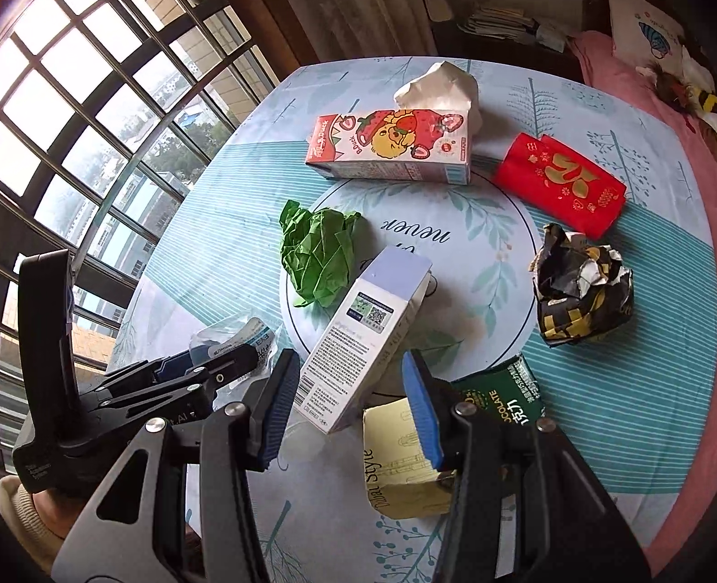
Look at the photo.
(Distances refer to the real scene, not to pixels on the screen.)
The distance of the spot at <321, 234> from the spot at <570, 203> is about 17.3 cm.
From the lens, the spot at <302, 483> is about 15.9 cm away.
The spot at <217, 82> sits 49.9 cm from the camera.
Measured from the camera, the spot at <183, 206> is 33.4 cm away.
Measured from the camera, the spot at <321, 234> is 18.0 cm away.
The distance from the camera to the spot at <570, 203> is 14.2 cm.
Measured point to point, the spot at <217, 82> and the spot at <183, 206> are 45.4 cm apart.
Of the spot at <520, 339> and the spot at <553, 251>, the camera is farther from the spot at <520, 339>.
